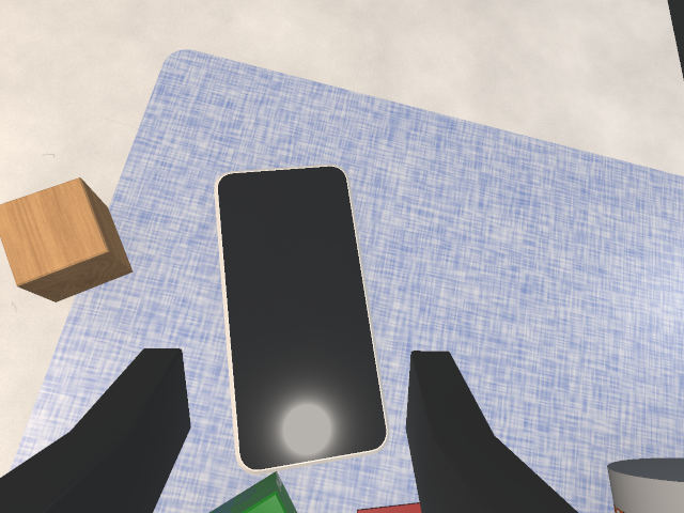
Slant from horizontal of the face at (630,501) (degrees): 90°
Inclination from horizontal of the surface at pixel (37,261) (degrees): 0°
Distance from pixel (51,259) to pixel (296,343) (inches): 4.1 inches
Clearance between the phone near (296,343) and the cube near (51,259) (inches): 1.6 inches
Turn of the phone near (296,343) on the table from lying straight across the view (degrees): 82°
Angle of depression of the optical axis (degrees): 72°
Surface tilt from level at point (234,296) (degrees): 0°
